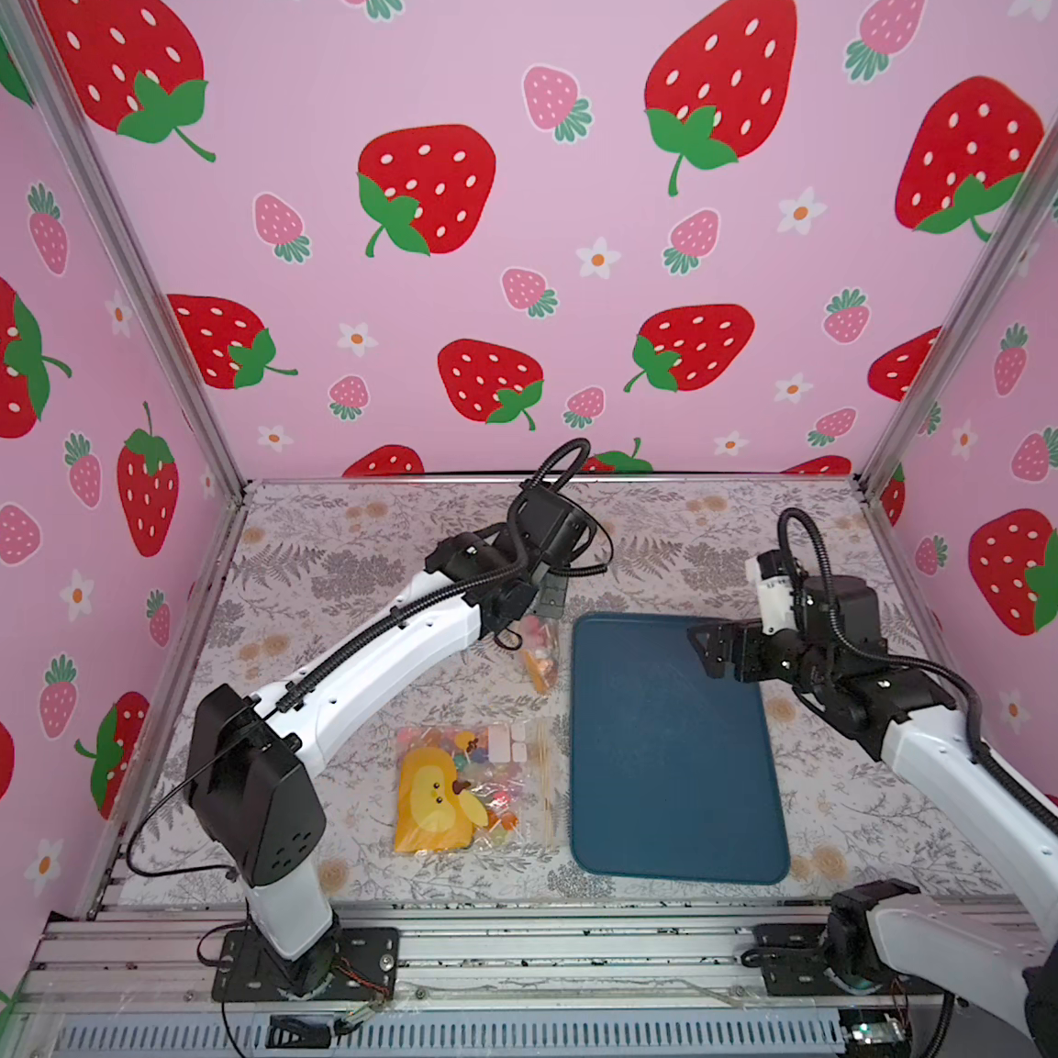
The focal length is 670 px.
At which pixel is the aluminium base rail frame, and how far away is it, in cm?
(701, 964), 76.9 cm
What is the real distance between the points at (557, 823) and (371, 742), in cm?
27.8
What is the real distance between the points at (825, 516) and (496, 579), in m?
0.87
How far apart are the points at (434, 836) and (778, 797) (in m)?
0.44
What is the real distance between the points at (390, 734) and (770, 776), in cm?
51.7
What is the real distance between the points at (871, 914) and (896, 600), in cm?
58.6
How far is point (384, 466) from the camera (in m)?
1.28
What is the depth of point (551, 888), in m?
0.81
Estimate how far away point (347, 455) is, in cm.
124.3
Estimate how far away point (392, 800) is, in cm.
87.9
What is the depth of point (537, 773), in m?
0.90
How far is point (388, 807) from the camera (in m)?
0.87
